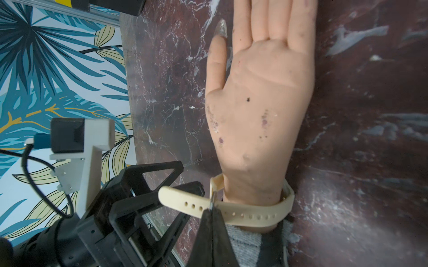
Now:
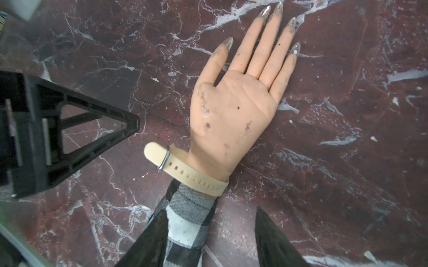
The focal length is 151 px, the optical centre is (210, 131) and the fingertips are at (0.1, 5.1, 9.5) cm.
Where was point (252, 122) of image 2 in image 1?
[270, 110]
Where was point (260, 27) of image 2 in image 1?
out of view
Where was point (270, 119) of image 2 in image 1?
[306, 85]
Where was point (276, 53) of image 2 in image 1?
out of view
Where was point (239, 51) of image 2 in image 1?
[234, 25]
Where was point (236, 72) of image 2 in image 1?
[239, 53]
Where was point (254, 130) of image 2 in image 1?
[278, 119]
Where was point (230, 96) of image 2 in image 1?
[235, 90]
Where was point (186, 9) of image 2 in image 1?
[187, 26]
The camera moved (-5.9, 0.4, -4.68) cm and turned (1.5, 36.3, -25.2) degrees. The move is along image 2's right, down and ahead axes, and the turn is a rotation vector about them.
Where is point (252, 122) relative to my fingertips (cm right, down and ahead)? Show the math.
Same point in image 1: (270, 110)
Lens distortion: small
Corrected for the turn = (270, 110) rotated by (-1.5, -36.3, 25.2) degrees = (176, 120)
Disparity in x = 176 - 252 = -76 px
Pixels from centre = 176 - 210 = -34 px
Depth = (focal length * move right - pixels from centre * move ahead) / disparity = (151 * (-5.9) - (-34) * (-4.68)) / (-76) = (-890.9 - 159.12) / (-76) = -1050.02 / (-76) = 13.8 cm
Right of the camera = (x - centre x) * depth / focal length = (252 - 210) * 13.8 / 151 = 3.8 cm
Down from the camera = (y - centre y) * depth / focal length = (122 - 131) * 13.8 / 151 = -0.8 cm
From the fingertips = (right, down, depth) - fingertips = (3.8, -0.8, 13.8) - (0.1, 5.1, 9.5) = (3.7, -5.9, 4.3) cm
If I closed now, would that point be between the fingertips? no
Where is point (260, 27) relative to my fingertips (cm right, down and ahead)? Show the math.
Same point in image 1: out of view, so can't triangulate
Depth by eye ≈ 17.4 cm
Right of the camera ≈ 5.8 cm
Down from the camera ≈ -11.2 cm
From the fingertips = (right, down, depth) - fingertips = (5.8, -11.2, 17.4) - (0.1, 5.1, 9.5) = (5.7, -16.3, 7.9) cm
If I closed now, would that point be between the fingertips? no
